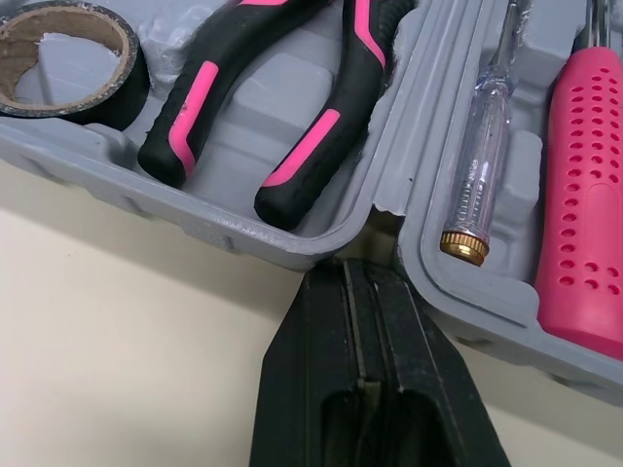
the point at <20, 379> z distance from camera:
8.2 cm
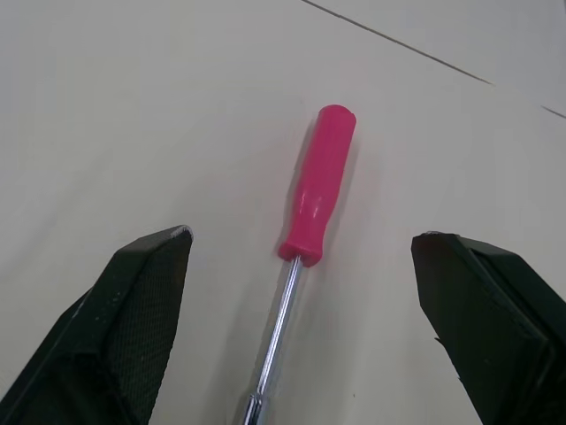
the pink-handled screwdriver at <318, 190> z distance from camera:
15.6 cm
